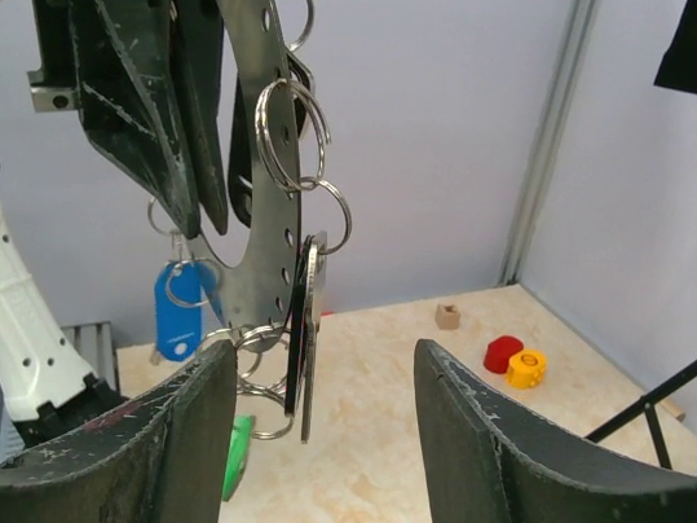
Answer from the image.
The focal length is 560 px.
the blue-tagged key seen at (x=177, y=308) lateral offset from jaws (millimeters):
69 to the left
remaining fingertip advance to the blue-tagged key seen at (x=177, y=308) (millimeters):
71
